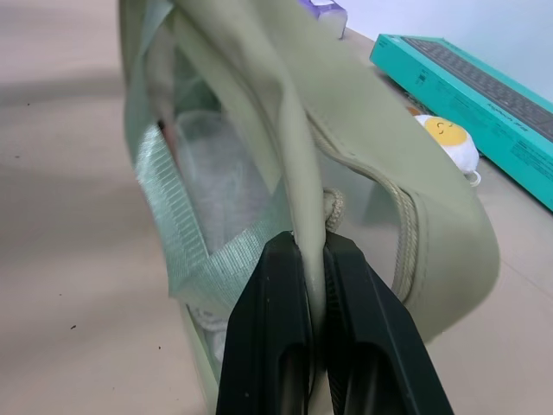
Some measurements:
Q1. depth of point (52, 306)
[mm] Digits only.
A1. 208

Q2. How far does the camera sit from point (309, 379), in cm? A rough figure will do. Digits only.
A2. 7

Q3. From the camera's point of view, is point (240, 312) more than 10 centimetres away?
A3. no

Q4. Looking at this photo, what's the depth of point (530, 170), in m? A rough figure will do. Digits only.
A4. 0.39

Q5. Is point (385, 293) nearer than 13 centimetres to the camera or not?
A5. yes

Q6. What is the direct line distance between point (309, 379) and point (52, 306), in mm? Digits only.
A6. 200

